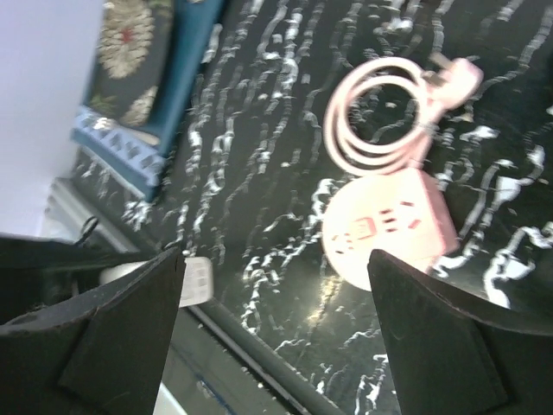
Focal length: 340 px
Between the surface at (441, 31) and the surface at (167, 103), the object deeper in the scene is the surface at (167, 103).
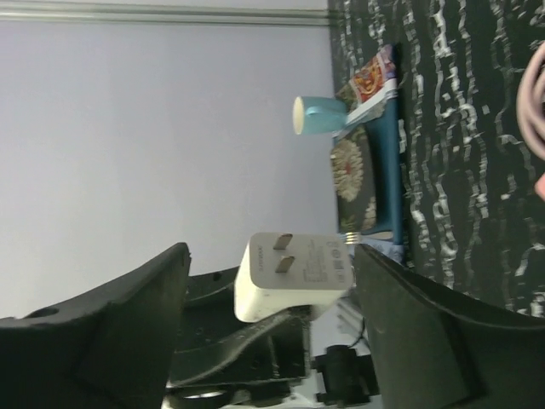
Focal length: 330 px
Between the surface at (451, 224) and the surface at (30, 130), the object deeper in the scene is the surface at (30, 130).
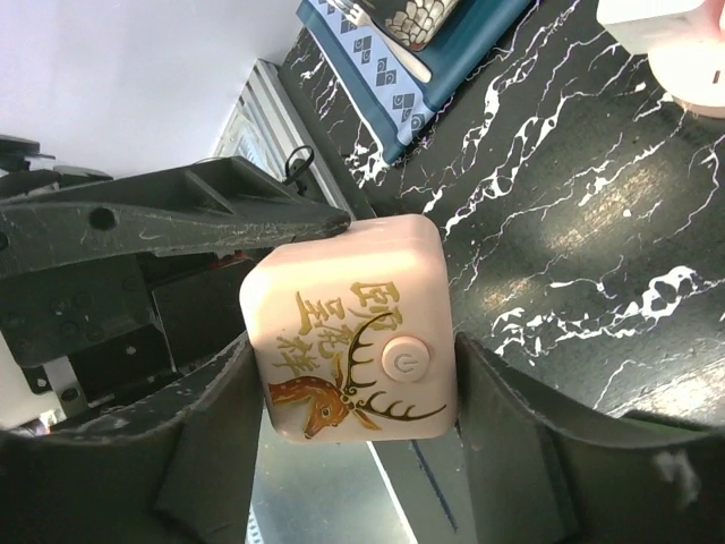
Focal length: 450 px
Between the surface at (492, 115) and the surface at (627, 462), the object deeper in the scene is the surface at (492, 115).
